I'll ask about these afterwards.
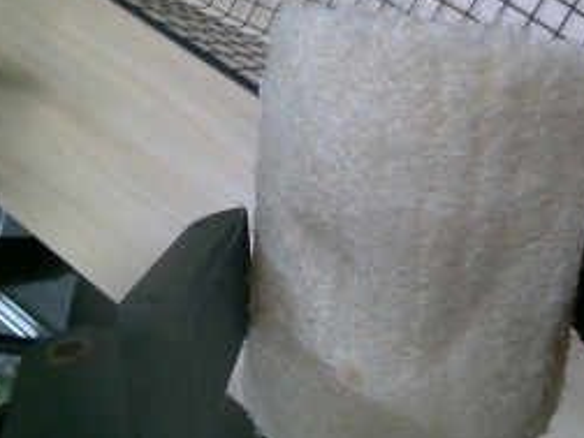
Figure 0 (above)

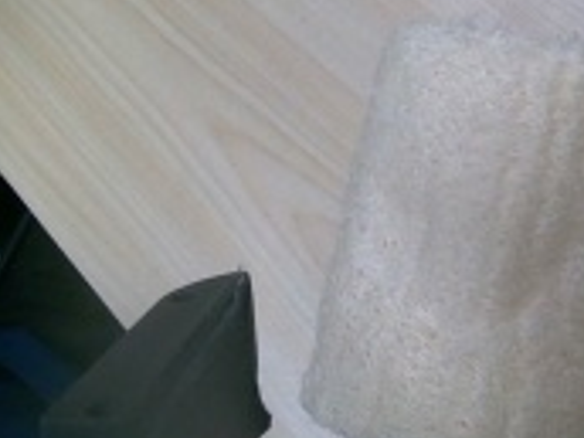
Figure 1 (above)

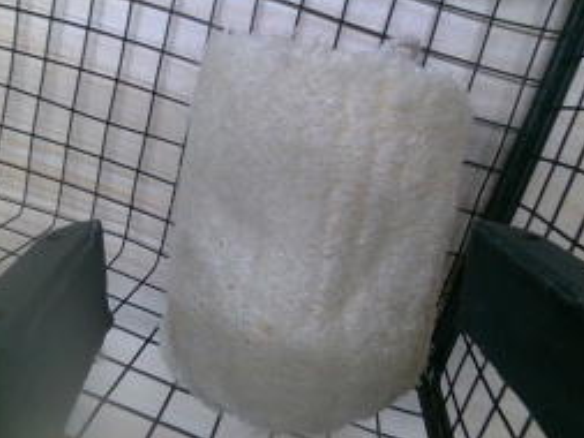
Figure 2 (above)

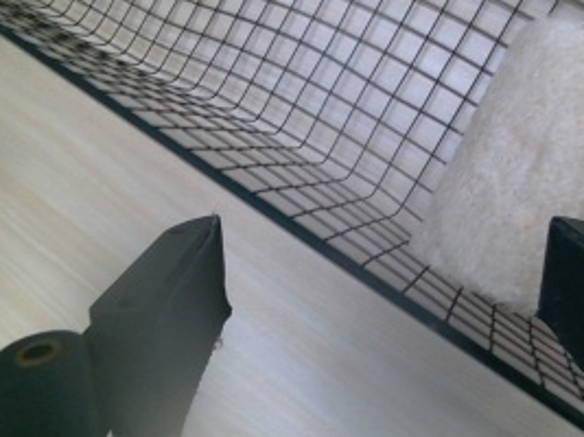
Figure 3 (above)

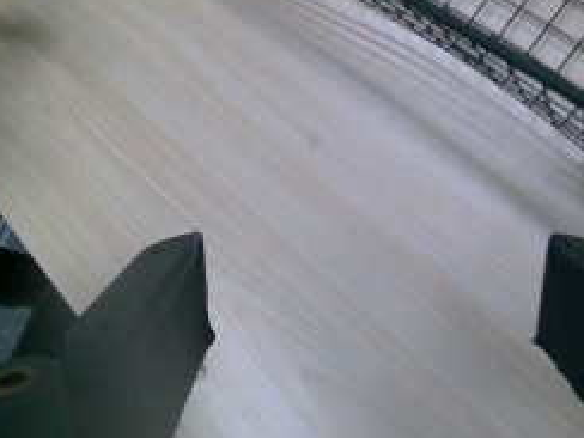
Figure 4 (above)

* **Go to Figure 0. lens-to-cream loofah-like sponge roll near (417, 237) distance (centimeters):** 7.0
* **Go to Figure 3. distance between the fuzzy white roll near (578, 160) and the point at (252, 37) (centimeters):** 16.4
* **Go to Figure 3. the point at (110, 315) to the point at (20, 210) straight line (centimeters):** 27.3
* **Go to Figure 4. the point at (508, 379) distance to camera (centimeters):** 17.7
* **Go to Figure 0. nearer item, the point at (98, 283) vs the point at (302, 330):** point at (302, 330)
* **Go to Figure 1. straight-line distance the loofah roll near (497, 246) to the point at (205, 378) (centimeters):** 6.0
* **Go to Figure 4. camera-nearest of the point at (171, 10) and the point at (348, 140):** point at (348, 140)
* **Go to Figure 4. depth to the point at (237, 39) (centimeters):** 25.8
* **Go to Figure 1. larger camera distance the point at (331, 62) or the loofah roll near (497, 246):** point at (331, 62)
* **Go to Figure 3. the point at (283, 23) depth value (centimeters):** 22.1
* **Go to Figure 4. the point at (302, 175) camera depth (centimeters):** 22.9
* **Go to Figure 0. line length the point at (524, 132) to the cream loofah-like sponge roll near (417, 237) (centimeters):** 2.1
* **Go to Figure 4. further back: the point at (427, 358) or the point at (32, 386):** point at (427, 358)
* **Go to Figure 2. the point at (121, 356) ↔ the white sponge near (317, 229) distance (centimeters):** 12.1
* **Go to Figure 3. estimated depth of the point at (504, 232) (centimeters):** 11.9
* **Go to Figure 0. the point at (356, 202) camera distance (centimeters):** 7.1
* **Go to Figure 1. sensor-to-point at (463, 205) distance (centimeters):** 12.4
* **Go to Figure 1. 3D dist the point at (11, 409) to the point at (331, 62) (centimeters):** 22.4
